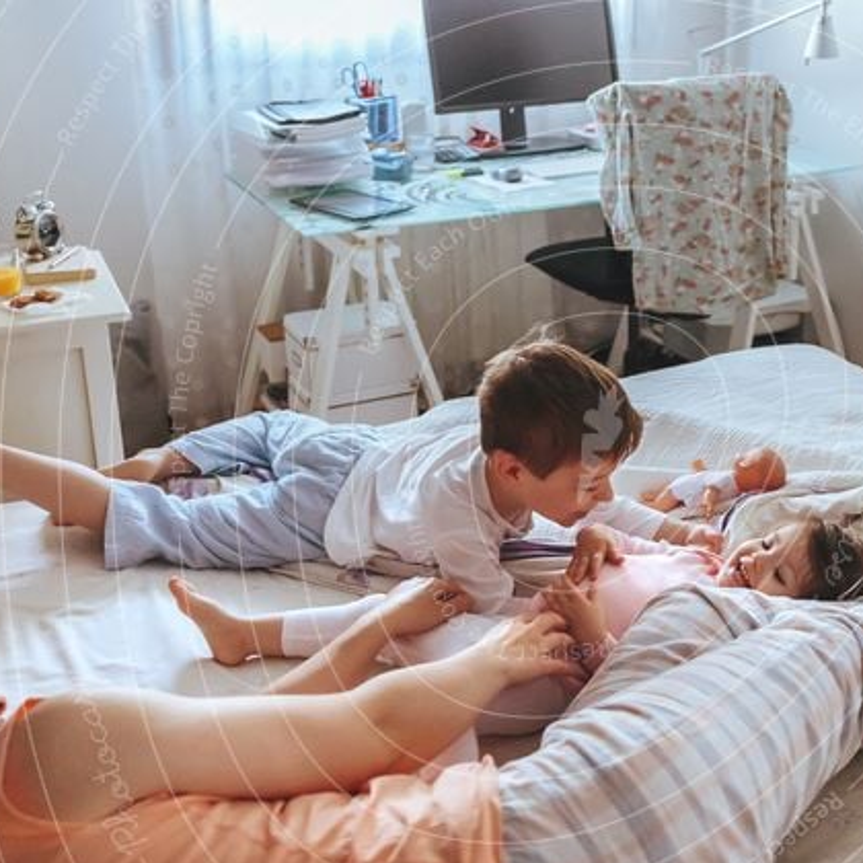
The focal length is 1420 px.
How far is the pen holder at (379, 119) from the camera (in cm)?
260.9
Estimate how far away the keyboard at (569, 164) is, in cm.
264.5
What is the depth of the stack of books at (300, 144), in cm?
246.5
